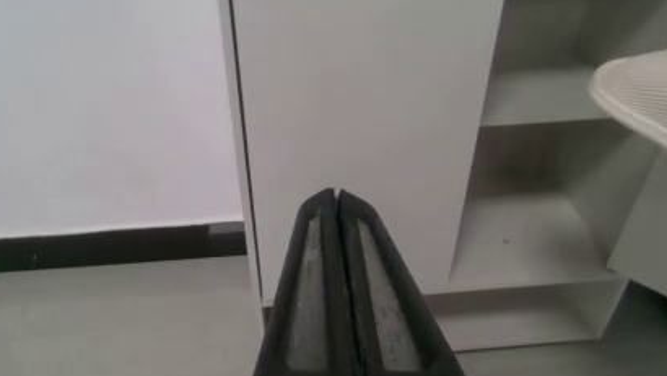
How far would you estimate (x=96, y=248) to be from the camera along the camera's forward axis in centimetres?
77.3

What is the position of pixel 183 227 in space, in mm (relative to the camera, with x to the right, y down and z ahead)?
(-229, 59, 783)

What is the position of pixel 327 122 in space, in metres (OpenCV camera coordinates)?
(-0.006, -0.057, 0.475)

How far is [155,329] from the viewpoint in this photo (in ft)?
2.323

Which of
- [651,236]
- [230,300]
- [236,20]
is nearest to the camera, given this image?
[236,20]

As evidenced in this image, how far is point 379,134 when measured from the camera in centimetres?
49.1

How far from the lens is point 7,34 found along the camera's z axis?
0.621 m

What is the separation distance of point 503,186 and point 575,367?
26.0 centimetres

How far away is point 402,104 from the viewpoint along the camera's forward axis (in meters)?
0.480

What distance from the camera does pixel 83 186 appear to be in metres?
0.733

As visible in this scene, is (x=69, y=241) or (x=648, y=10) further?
(x=69, y=241)

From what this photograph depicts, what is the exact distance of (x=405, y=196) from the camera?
535 millimetres

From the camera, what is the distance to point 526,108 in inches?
23.30

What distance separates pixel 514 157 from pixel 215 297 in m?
0.489

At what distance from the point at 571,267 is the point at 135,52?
595mm

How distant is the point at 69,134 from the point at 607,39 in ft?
2.253

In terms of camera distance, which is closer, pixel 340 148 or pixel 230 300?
pixel 340 148

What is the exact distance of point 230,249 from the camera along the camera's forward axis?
0.816 meters

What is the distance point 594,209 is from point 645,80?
37.1 centimetres

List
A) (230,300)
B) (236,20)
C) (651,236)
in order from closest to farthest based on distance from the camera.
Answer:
(236,20) < (651,236) < (230,300)

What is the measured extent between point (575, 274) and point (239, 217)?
0.460 m

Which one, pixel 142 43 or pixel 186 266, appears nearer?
pixel 142 43

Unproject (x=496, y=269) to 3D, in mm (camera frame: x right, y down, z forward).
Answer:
(196, 99, 651)
